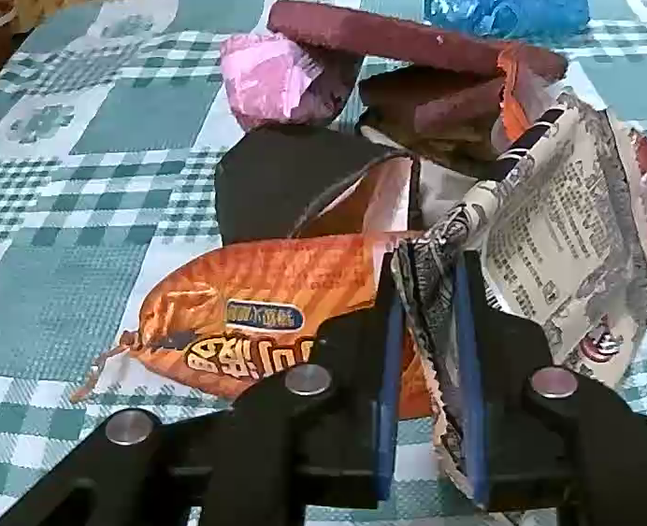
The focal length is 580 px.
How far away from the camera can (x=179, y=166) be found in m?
0.30

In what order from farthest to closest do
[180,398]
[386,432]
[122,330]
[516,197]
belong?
[122,330], [180,398], [516,197], [386,432]

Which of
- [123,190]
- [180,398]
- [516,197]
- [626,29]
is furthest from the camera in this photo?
[626,29]

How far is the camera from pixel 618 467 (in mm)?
60

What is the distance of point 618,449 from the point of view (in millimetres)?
63

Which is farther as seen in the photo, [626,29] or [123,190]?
[626,29]

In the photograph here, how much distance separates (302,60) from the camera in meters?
0.20

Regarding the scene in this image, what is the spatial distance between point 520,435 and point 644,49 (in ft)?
1.29

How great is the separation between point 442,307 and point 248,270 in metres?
0.07

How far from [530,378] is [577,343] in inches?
3.34

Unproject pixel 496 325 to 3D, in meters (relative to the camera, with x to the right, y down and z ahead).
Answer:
(0.028, 0.011, 0.094)

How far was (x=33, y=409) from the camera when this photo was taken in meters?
0.20

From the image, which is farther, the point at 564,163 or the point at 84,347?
the point at 84,347

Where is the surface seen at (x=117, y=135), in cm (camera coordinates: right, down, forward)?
(-12.5, -7.0, 32.5)

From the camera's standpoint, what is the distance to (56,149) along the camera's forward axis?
320mm

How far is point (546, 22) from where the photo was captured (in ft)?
1.16

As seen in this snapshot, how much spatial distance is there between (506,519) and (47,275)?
8.29 inches

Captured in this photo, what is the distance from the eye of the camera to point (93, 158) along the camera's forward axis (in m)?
0.31

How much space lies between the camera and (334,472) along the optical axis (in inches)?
2.77

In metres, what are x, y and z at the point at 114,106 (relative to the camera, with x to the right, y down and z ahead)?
(-0.139, -0.094, 0.350)

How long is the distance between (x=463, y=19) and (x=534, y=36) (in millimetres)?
77

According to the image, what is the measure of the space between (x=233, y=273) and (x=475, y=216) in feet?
0.26
